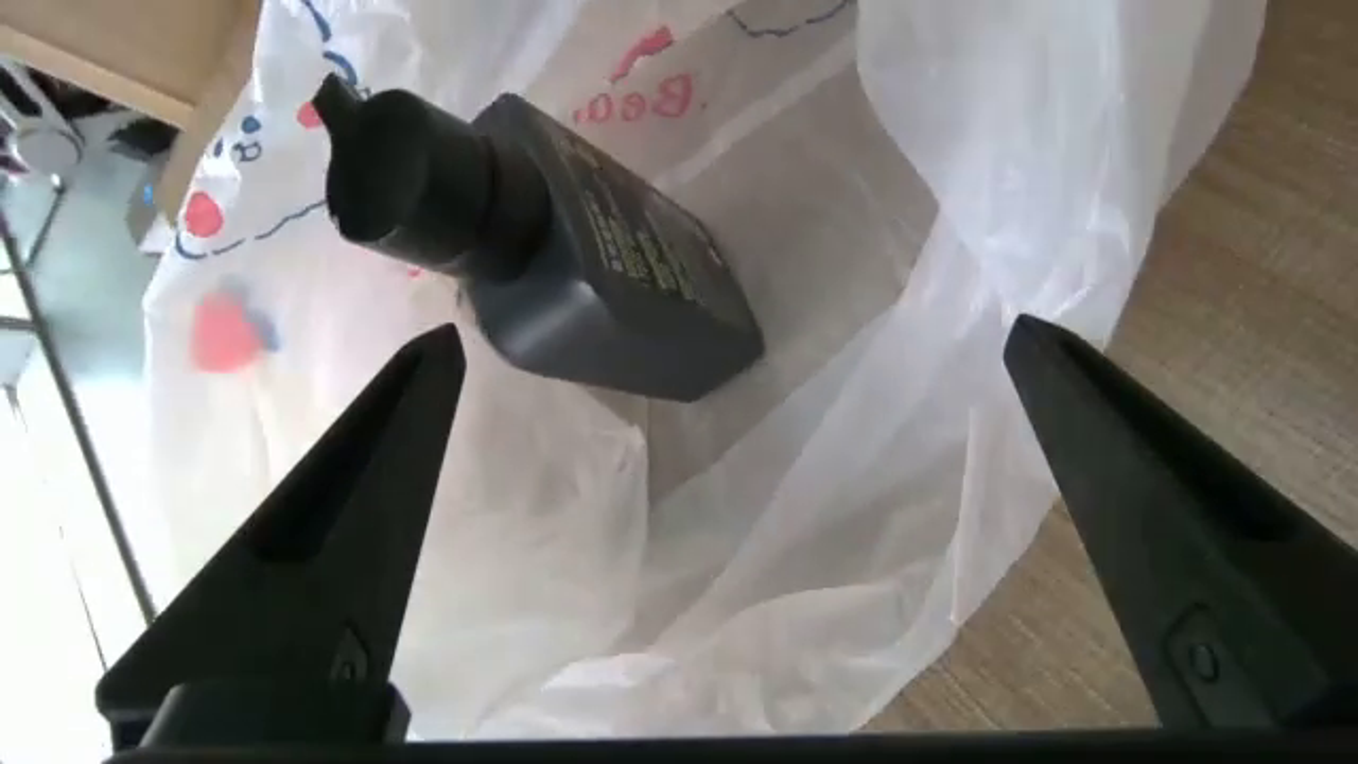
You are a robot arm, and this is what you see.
### So how long's the bottle? Reply in plain English.
That's around 5.2 inches.

